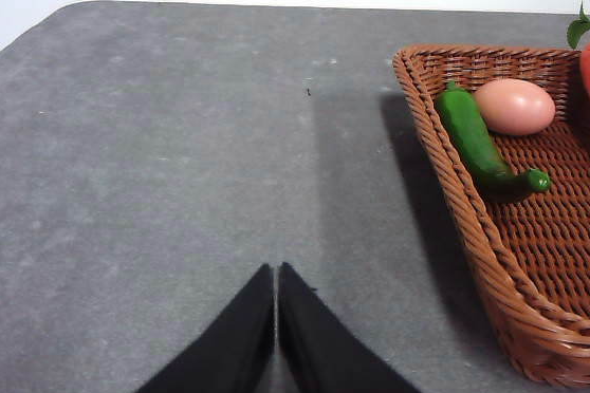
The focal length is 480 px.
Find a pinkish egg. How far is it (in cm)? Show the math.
Position in the image: (514, 107)
Opposite edges: (504, 78), (529, 133)
Size in the image = √((529 − 504)² + (133 − 78)²) = 60 px
Actual size ≈ 4.9 cm
Distance from the camera = focal length × actual size / size in the image = 480 × 4.9 / 60 = 39.2 cm
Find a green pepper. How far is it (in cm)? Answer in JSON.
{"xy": [480, 145], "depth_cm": 32.3}
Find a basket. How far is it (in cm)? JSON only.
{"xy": [459, 213], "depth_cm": 22.4}
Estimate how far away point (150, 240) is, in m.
0.303
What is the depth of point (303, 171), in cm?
36.9
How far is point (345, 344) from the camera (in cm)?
8.2
